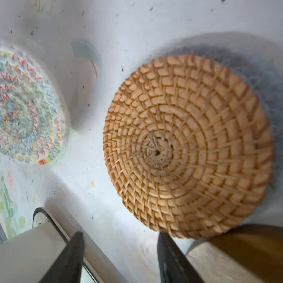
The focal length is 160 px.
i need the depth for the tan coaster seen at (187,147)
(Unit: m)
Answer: 0.095 metres
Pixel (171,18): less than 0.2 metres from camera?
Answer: yes
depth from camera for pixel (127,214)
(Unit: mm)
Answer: 140 millimetres
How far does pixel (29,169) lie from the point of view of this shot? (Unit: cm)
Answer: 26.1 centimetres
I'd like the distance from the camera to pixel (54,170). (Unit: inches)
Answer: 8.3 inches
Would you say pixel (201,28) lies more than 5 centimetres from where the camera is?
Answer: yes
